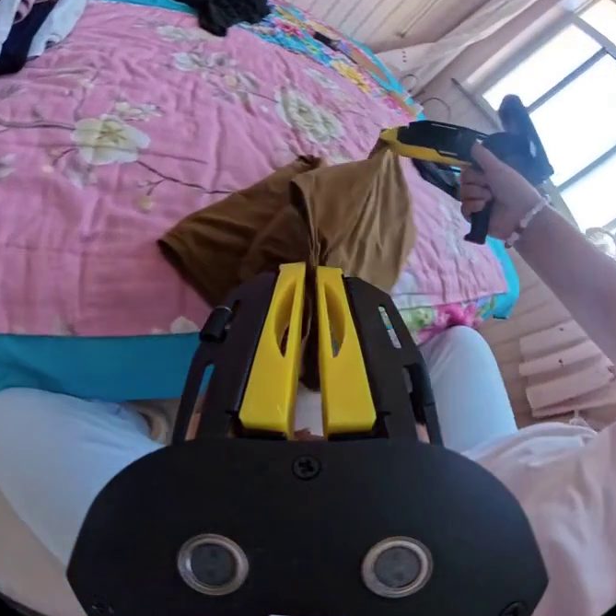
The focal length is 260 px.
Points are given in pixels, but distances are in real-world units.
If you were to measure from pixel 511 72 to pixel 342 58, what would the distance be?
1.692 metres

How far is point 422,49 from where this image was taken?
124.2 centimetres

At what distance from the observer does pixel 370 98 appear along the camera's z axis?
786 mm

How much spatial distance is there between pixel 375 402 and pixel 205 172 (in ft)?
1.079

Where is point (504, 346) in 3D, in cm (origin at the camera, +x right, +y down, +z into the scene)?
(133.8, 31.7, 148.5)

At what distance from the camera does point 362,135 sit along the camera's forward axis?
23.11 inches

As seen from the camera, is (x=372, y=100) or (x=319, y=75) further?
(x=372, y=100)

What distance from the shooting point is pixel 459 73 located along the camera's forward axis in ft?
4.384

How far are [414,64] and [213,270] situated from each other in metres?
2.419

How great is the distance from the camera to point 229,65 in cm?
38.8

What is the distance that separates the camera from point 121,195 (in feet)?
0.714

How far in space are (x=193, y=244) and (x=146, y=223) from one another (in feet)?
0.199

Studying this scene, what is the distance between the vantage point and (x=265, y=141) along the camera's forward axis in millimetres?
372

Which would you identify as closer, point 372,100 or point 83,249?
point 83,249

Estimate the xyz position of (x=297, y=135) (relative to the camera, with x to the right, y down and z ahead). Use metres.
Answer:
(-0.021, -0.325, 0.422)

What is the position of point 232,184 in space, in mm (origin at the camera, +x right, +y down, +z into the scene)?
(-101, -158, 305)

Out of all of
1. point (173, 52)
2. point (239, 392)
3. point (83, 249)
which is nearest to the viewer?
point (239, 392)

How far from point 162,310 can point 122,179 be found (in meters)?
0.156

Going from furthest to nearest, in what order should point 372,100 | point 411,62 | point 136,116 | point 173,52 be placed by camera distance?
1. point 411,62
2. point 372,100
3. point 173,52
4. point 136,116

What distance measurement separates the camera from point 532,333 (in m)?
1.318

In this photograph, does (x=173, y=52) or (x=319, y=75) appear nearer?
(x=173, y=52)

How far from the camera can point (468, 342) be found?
511mm

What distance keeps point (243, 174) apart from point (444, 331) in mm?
531
